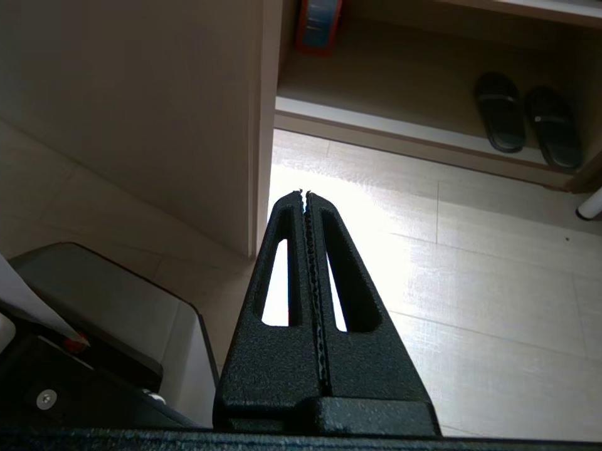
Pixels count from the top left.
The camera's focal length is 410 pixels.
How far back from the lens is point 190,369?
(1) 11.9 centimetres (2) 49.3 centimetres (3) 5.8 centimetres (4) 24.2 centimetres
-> (2) 49.3 centimetres
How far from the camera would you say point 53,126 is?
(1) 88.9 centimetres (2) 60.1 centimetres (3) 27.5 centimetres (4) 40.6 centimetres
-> (1) 88.9 centimetres
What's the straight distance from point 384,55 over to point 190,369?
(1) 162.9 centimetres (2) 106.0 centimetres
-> (2) 106.0 centimetres
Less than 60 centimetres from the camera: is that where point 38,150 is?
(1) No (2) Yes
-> (1) No
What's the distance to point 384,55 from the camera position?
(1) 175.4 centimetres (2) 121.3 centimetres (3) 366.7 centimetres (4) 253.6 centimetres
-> (2) 121.3 centimetres
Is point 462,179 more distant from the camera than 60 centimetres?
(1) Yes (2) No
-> (1) Yes
